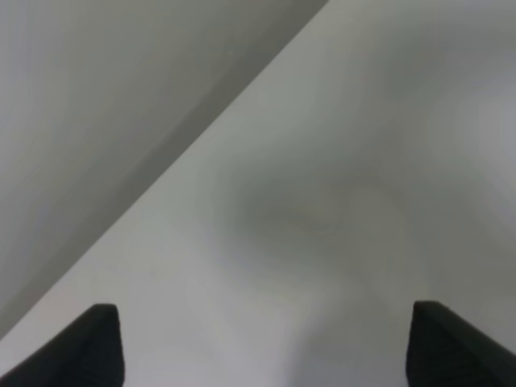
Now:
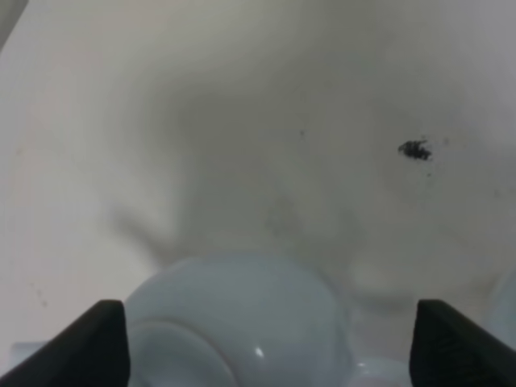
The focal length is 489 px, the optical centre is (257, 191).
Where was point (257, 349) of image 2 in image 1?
out of view
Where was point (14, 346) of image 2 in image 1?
out of view
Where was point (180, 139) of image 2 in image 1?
[314, 293]
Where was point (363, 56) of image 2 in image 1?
[509, 251]
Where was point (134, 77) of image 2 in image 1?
[276, 229]
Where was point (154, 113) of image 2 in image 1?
[291, 264]
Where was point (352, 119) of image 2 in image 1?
[496, 307]
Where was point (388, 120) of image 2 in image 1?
out of view
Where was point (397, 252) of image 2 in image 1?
out of view
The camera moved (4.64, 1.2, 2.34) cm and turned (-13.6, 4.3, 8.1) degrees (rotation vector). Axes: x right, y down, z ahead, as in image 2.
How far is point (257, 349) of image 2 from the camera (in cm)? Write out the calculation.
In image 1: out of view, so can't triangulate
Depth by eye ~ 20.0 cm
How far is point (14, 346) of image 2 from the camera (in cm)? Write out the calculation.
In image 1: out of view, so can't triangulate
Depth by eye ~ 27.0 cm
